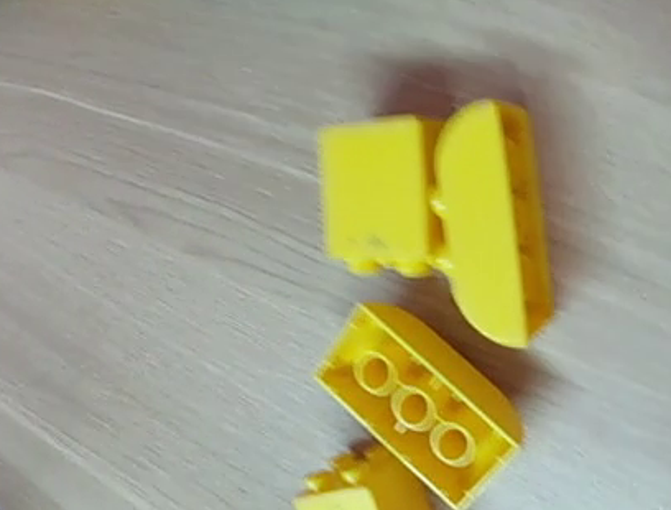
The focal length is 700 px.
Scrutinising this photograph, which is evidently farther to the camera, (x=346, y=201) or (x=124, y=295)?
(x=124, y=295)

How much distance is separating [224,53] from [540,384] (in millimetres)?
162

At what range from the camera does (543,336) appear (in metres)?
0.203

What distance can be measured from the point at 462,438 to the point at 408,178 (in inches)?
3.18

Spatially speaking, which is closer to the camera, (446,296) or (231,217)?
(446,296)

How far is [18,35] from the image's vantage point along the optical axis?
319 millimetres

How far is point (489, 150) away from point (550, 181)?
0.110ft

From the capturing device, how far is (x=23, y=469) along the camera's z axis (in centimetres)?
37.1

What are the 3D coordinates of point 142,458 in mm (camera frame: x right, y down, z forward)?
(-91, 93, 306)

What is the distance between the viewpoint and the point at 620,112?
0.182 m

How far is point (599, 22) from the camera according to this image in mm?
181

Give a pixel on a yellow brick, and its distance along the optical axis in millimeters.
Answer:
(420, 408), 209 millimeters

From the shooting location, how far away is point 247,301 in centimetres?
26.0

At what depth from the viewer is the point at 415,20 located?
21.1 cm

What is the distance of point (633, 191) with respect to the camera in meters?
0.183

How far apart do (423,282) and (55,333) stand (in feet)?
0.667

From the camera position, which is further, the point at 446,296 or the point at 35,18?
the point at 35,18

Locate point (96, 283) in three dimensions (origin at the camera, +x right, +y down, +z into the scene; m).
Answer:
(-0.110, 0.012, 0.306)
